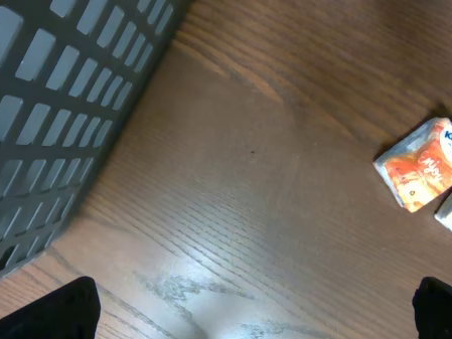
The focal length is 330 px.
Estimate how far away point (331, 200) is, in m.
0.312
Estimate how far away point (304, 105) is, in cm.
31.1
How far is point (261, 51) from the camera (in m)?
0.312
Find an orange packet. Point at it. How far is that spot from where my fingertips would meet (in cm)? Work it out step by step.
Where the fingertips would meet: at (249, 297), depth ≈ 9.5 cm
Orange packet: at (430, 160), depth ≈ 27.2 cm
Ahead = object depth - fingertip depth = 27.2 - 9.5 = 17.7 cm
Right of the fingertips ≈ 14.9 cm
Down from the fingertips ≈ -5.2 cm
Straight-line distance = sqrt(ahead^2 + right^2 + down^2) = sqrt(17.7^2 + 14.9^2 + (-5.2)^2) = 23.7 cm
